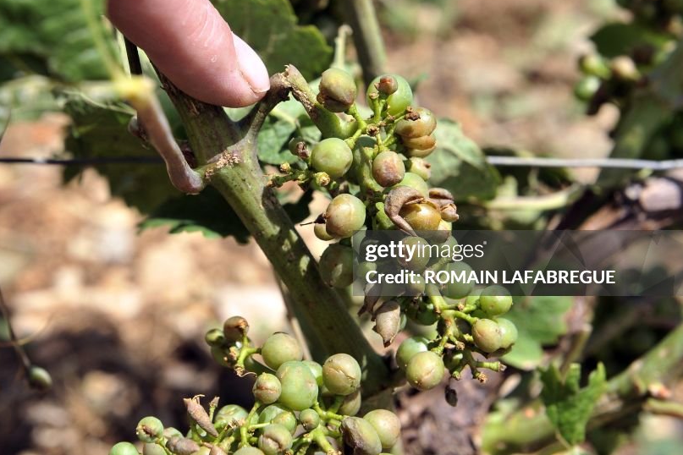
Q: camera to the green leaf seen at <273, 30> distance pls
A: 308 mm
Q: I'd like to know which is nearer the camera: point <658, 89> or point <131, 22>.
A: Point <131, 22>
Q: Distance between the green leaf seen at <273, 30> and the grape bunch seen at <395, 203> please
A: 93 mm
